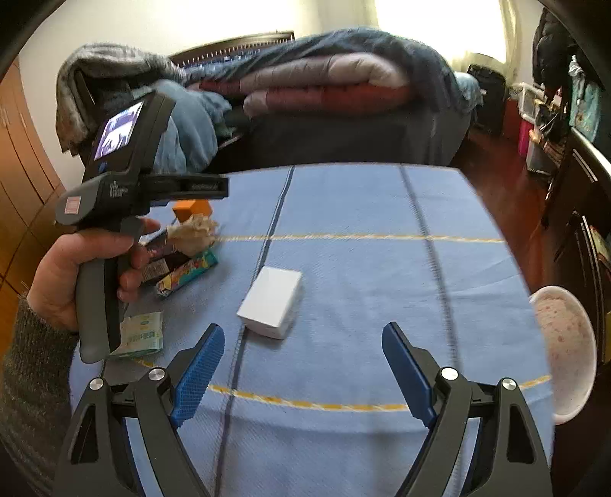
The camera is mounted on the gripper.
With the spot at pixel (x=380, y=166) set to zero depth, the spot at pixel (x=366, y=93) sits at nine centimetres.
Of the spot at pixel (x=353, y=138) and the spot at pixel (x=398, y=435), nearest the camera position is the spot at pixel (x=398, y=435).
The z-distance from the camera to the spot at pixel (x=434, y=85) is thirty-four centimetres.
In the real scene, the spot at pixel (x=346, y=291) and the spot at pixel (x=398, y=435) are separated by twelve centimetres, point to point.
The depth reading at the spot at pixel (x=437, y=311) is sixteen centimetres.
